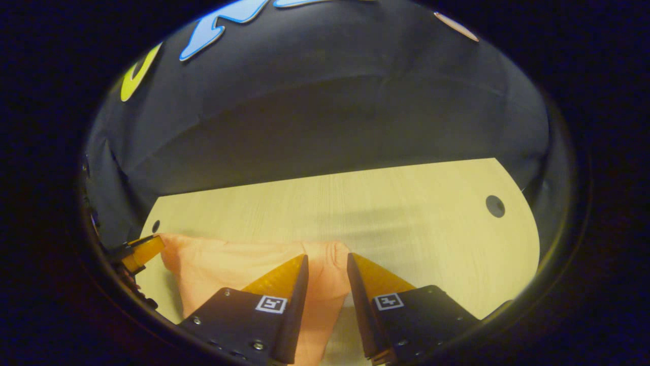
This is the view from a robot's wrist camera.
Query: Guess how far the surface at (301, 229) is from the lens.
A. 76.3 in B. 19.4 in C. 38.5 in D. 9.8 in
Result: D
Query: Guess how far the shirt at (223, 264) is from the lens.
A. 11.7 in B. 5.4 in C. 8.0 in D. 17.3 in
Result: C
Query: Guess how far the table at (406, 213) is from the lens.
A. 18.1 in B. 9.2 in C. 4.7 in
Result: B
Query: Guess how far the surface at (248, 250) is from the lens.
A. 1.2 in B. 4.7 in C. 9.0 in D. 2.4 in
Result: C
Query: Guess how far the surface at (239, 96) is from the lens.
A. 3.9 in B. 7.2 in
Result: B
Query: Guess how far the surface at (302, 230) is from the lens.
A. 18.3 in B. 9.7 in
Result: B
